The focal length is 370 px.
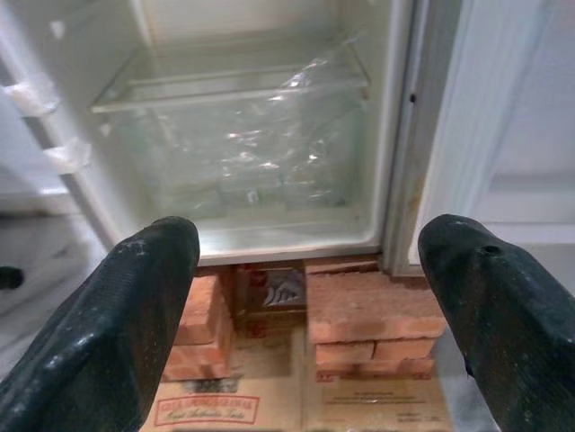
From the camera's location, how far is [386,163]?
0.46 meters

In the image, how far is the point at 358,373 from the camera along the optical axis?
64.3 centimetres

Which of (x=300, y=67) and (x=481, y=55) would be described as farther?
(x=300, y=67)

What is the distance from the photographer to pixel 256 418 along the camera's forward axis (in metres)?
0.63

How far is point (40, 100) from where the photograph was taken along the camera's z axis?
40.3cm

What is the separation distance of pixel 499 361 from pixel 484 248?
22 mm

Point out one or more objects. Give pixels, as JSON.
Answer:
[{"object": "clear crisper drawer", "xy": [234, 135]}]

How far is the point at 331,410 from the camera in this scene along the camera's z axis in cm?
62.9

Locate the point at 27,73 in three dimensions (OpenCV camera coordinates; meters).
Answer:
(-0.280, -0.152, 0.387)

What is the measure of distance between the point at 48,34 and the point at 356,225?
0.49 metres

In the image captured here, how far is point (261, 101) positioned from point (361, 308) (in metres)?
0.33

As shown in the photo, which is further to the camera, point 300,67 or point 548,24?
point 300,67

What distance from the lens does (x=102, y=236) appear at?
54.1 cm

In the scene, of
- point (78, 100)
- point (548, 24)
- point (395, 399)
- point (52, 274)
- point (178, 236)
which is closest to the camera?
point (178, 236)

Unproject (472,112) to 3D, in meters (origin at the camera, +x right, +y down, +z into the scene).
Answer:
(0.155, -0.088, 0.310)

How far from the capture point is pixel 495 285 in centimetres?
6.9

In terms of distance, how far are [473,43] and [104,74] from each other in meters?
0.50

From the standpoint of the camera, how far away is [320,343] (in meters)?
0.57
